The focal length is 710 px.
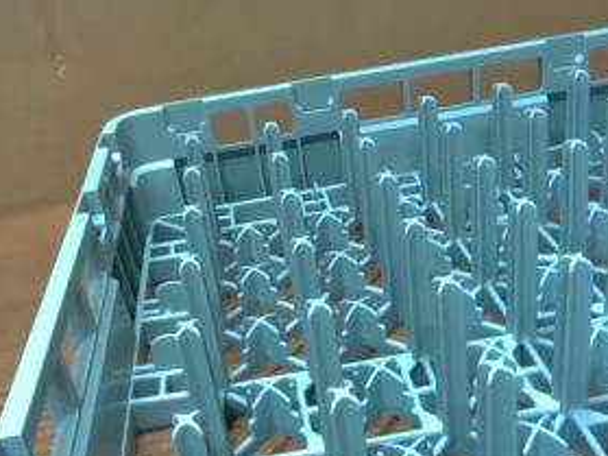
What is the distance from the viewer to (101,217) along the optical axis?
39.5cm

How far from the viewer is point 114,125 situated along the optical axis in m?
0.484

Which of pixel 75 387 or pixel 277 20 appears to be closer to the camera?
pixel 75 387

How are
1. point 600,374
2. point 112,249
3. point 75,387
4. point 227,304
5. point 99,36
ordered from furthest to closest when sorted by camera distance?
point 99,36, point 227,304, point 112,249, point 600,374, point 75,387

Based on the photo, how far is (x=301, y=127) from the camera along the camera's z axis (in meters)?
0.518

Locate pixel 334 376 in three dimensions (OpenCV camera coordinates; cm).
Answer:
(1.2, 6.1, 29.6)

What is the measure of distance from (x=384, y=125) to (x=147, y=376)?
24.0 cm

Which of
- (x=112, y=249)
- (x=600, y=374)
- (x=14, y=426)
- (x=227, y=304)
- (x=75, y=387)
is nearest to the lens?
(x=14, y=426)

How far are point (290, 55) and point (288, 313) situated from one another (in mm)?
265

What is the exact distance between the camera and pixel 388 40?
0.601 m

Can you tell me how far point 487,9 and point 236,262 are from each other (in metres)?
0.321

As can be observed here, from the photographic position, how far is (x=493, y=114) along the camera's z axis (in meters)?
0.492

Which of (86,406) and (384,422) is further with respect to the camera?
(384,422)

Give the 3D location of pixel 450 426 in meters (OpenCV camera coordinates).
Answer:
(0.064, 0.087, 0.319)

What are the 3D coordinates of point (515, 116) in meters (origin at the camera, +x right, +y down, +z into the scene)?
(0.150, -0.079, 0.507)

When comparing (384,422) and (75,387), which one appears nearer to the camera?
(75,387)

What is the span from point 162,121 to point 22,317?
16.6cm

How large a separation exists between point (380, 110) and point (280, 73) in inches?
3.90

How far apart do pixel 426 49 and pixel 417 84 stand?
7.9 cm

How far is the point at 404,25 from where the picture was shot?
597 mm

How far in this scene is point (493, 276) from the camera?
0.410 meters

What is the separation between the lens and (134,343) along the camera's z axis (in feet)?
1.303

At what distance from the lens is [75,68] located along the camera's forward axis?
22.79 inches
